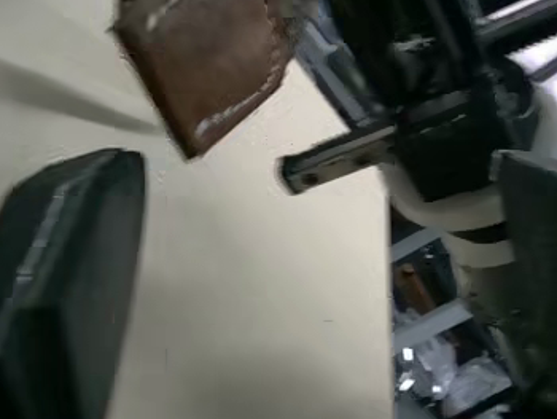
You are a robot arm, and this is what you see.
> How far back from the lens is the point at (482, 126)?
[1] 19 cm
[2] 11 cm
1
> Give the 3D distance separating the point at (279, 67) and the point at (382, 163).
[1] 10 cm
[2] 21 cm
1
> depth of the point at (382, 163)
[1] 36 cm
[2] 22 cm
2
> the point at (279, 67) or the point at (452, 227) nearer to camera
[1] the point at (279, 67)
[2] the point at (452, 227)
1
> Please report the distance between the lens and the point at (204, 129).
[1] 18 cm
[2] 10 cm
2
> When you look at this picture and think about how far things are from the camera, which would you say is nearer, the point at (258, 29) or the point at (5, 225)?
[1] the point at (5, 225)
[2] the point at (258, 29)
1
